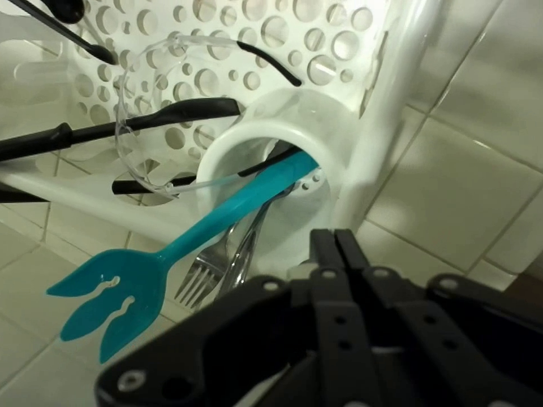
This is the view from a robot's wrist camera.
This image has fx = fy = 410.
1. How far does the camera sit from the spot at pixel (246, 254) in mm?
332 mm
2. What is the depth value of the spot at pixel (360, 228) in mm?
412 mm
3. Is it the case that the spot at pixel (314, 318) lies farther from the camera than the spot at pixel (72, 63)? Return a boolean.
False
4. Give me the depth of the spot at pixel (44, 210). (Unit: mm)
522 mm
